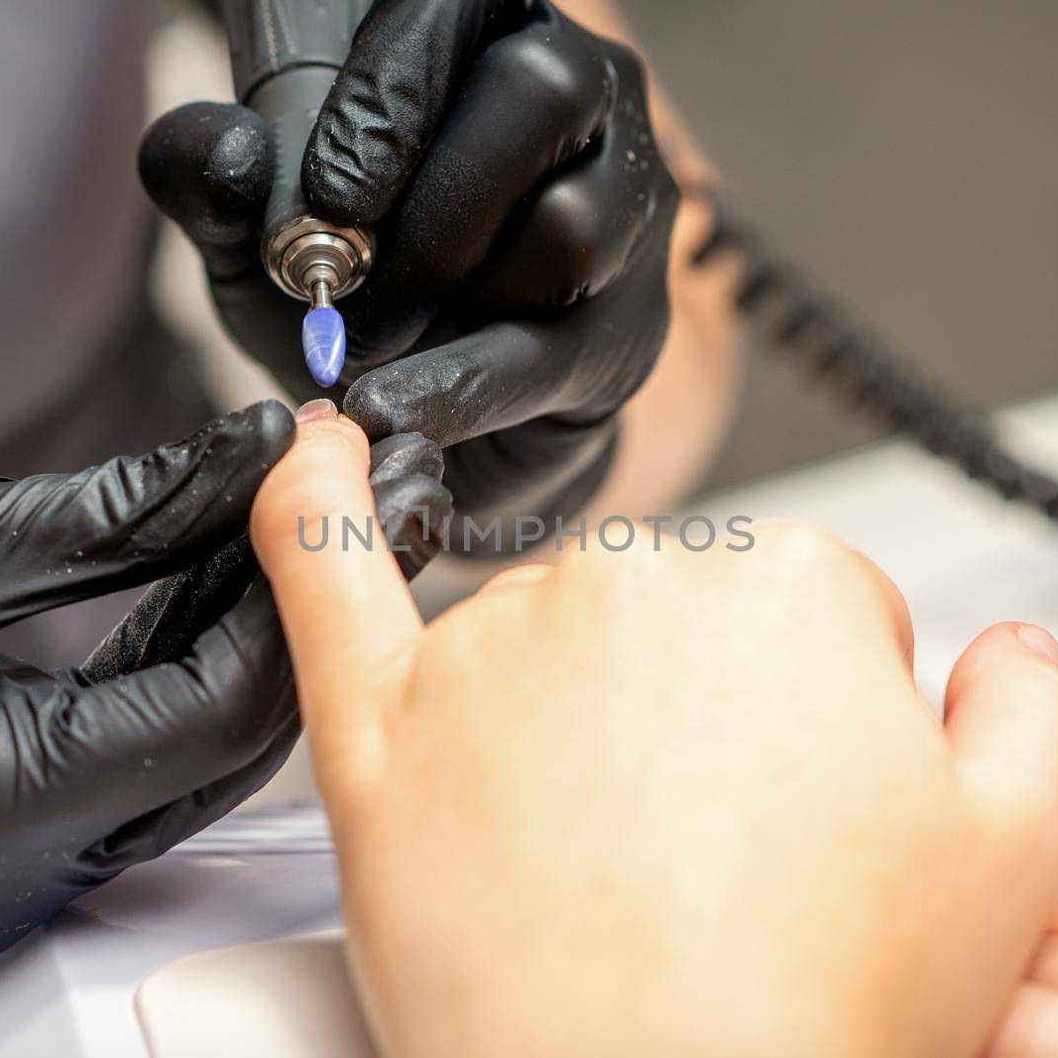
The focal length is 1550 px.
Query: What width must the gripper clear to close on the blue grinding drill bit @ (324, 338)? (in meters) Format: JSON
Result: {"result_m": 0.007}
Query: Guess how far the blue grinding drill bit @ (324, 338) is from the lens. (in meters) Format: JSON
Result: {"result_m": 0.247}
